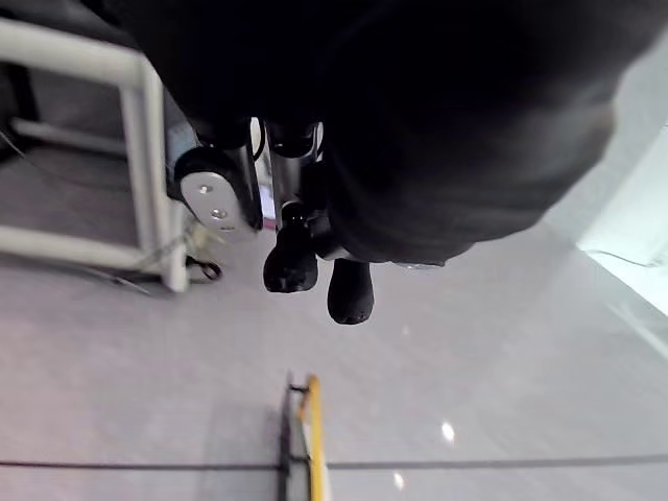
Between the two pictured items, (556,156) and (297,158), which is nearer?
(556,156)

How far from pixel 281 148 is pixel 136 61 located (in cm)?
55.9

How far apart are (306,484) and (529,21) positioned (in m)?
0.490

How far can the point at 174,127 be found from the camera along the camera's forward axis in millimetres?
568

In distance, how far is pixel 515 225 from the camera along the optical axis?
7.2 cm

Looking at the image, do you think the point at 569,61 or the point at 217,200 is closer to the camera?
the point at 569,61

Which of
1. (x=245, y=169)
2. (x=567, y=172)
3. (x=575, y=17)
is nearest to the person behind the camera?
(x=575, y=17)

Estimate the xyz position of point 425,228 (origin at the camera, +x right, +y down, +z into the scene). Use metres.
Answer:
(0.018, -0.007, 0.069)

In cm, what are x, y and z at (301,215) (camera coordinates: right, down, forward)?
(-1.5, -1.7, 11.4)

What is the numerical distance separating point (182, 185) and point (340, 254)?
2.19 inches

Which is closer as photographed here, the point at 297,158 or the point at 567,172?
the point at 567,172

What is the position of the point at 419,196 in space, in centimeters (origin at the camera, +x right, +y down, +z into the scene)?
(1.5, -1.3, 6.2)

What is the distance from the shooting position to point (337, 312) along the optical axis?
13.9cm

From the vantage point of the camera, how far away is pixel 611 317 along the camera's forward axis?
1.207 m

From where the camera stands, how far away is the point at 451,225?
67mm

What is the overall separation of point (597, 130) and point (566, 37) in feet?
0.064

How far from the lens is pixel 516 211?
0.064 meters

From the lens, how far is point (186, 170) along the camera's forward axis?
9.1cm

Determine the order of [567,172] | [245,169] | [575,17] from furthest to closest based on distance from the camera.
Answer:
[245,169] → [567,172] → [575,17]

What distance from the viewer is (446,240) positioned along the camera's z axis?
0.239 feet

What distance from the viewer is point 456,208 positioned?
0.063 meters

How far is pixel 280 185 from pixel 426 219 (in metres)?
0.063

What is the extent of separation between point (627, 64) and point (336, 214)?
0.058 metres
